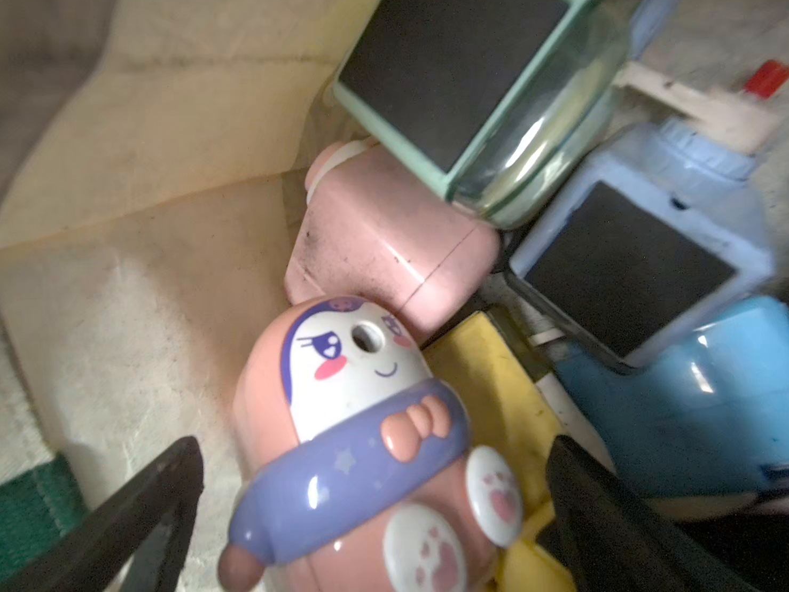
Prompt: What is the lateral distance, with direction, from the gripper tips to the pink cartoon sharpener at (x=359, y=422)? Tell me briefly.
Response: Estimate: 0.4cm to the left.

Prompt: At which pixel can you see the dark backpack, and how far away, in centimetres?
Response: I don't see the dark backpack anywhere in the frame.

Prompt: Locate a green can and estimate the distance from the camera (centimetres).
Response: I can't see the green can here.

